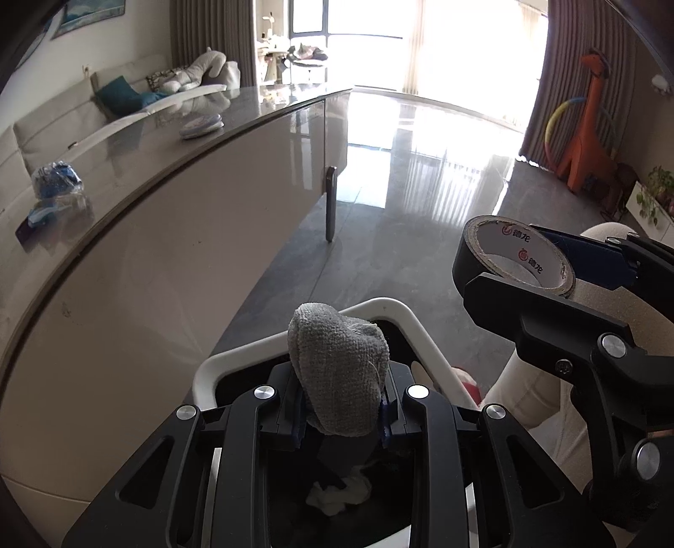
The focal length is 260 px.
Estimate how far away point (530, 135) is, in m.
1.358
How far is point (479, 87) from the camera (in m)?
2.411
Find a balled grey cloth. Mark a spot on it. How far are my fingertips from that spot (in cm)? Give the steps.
Where the fingertips would meet: pixel (337, 350), depth ≈ 13.1 cm
Balled grey cloth: pixel (338, 354), depth ≈ 7.8 cm
Forward = object depth - fingertip depth = 7.8 - 13.1 = -5.3 cm
Right of the fingertips ≈ 0.0 cm
Down from the fingertips ≈ -1.3 cm
Straight-line distance = √(forward² + right² + down²) = √((-5.3)² + 0.0² + (-1.3)²) = 5.5 cm
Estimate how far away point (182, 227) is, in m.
0.219
